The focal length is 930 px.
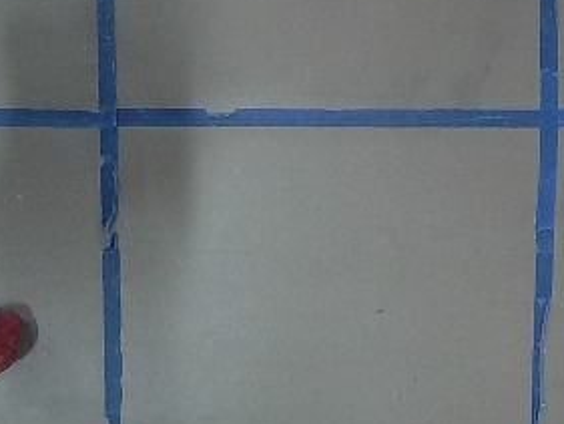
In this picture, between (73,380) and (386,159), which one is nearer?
(386,159)

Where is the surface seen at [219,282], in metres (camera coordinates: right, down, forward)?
(-0.034, 0.040, 0.536)

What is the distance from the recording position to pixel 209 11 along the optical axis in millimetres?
519

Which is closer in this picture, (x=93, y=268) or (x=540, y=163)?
(x=540, y=163)

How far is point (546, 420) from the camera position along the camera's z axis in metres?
0.521

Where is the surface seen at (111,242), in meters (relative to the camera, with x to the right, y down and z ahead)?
(-0.095, 0.017, 0.541)

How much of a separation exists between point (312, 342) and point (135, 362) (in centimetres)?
10.1

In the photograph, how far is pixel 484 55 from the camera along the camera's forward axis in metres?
0.501

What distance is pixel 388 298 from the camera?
52.5 cm

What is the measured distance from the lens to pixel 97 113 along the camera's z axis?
53.4 centimetres

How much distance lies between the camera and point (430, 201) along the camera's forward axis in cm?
51.5

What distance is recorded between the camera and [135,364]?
548 mm

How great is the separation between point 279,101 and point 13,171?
6.08 inches

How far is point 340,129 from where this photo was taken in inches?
20.35

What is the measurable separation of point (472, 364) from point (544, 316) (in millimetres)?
49

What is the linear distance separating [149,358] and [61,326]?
5.3 centimetres

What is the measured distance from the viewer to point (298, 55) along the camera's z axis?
0.515 meters

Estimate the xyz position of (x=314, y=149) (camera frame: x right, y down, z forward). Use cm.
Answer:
(1.8, -3.5, 52.0)

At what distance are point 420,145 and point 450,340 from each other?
4.41 inches

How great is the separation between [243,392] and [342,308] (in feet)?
0.246

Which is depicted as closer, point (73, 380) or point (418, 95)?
point (418, 95)
